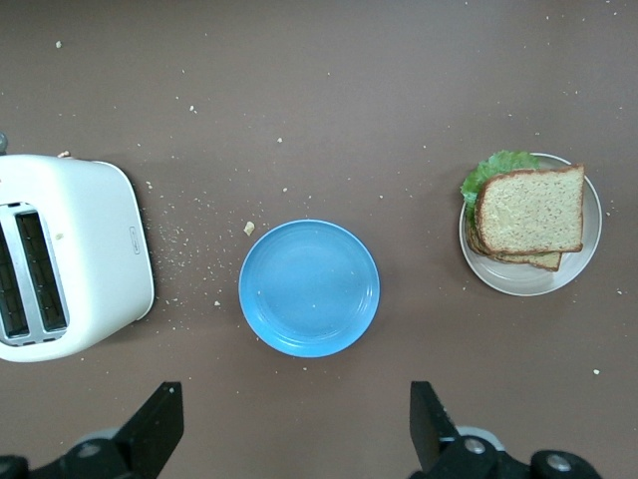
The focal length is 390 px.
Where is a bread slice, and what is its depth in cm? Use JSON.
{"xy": [528, 214], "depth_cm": 49.9}
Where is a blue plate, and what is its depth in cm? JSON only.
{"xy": [309, 276], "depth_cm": 56.0}
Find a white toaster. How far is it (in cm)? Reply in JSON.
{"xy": [76, 276], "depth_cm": 40.2}
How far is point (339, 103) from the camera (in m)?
0.54
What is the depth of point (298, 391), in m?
0.59
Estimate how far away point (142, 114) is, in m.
0.54
